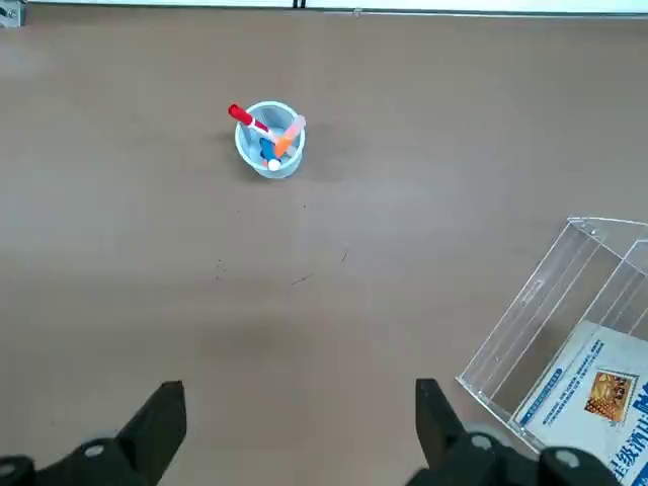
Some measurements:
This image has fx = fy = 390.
<question>Does the gap between the lens and the spot at <600, 344> exceed 20 cm?</question>
<answer>Yes.</answer>
<question>From the camera's point of view, is the spot at <531, 295> more than 34 cm away?</question>
<answer>Yes.</answer>
<question>Straight-line distance, the spot at <600, 344> to the spot at <531, 295> (centimetres)? Tell me briefly.</question>
<answer>Somewhere around 13.5 cm.</answer>
<question>Is the spot at <293, 345> less than 30 cm away from where the picture was taken?</question>
<answer>No.</answer>
